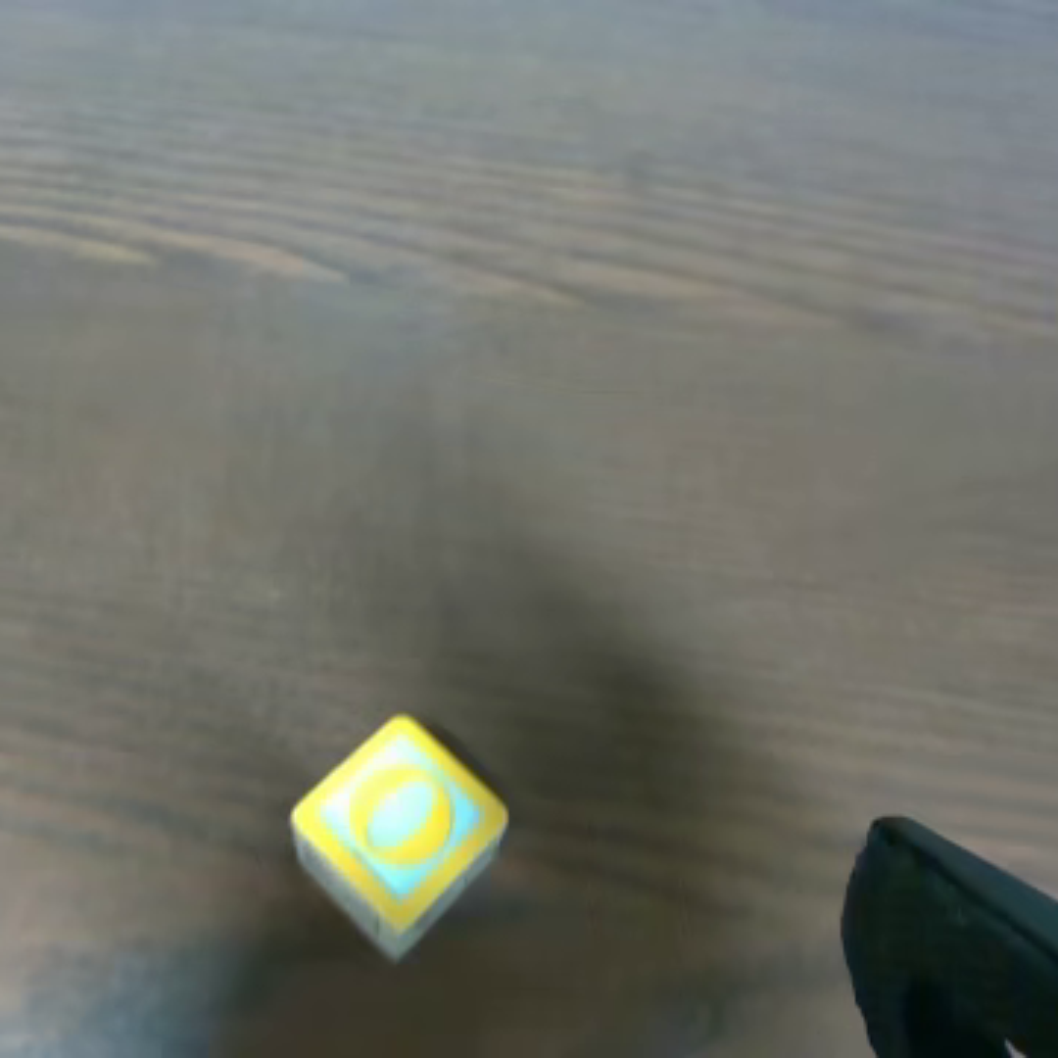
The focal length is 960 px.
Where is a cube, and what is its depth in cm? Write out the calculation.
Location: (401, 824)
Edges: (335, 770), (458, 893)
Span in pixels = sqrt((458 - 335)^2 + (893 - 770)^2) = 174 px
True span ≈ 3.1 cm
Depth = focal length * true span / span in pixels = 960 * 3.1 / 174 = 17.1 cm
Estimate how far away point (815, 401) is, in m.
0.28
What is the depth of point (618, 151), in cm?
34.4
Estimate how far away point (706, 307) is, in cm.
30.0
